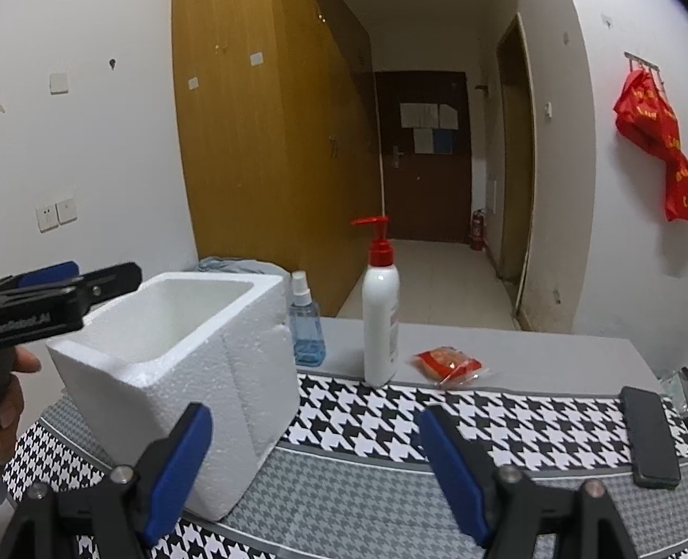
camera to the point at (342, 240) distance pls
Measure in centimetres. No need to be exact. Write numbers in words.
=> two hundred twenty-six centimetres
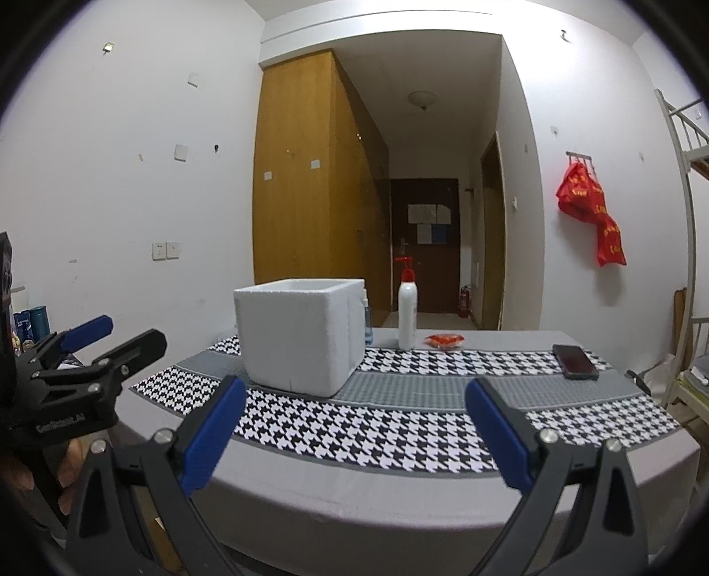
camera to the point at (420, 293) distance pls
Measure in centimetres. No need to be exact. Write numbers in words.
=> four hundred eight centimetres
